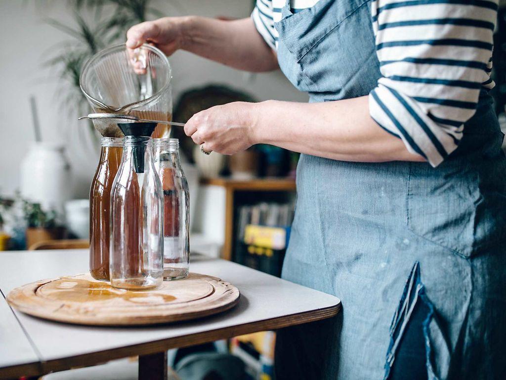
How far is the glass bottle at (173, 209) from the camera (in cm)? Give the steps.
Opposite edges: (168, 138), (179, 279)
Actual span ≈ 25.8 cm
Span in the image = √((179 − 168)² + (279 − 138)²) = 141 px
Focal length ≈ 480 px
Depth = focal length × actual span ÷ span in the image = 480 × 25.8 ÷ 141 = 87.8 cm
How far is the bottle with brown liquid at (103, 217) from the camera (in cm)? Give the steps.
Opposite edges: (109, 138), (95, 278)
Actual span ≈ 24.2 cm
Span in the image = √((109 − 95)² + (278 − 138)²) = 141 px
Depth = focal length × actual span ÷ span in the image = 480 × 24.2 ÷ 141 = 82.4 cm
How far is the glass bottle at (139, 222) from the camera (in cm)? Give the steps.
Opposite edges: (136, 137), (136, 289)
Actual span ≈ 24.0 cm
Span in the image = 289 − 137 = 152 px
Depth = focal length × actual span ÷ span in the image = 480 × 24.0 ÷ 152 = 75.8 cm
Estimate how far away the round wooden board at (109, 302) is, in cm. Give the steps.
Opposite edges: (7, 301), (239, 298)
Actual span ≈ 32.4 cm
Span in the image = √((239 − 7)² + (301 − 298)²) = 232 px
Depth = focal length × actual span ÷ span in the image = 480 × 32.4 ÷ 232 = 67.0 cm
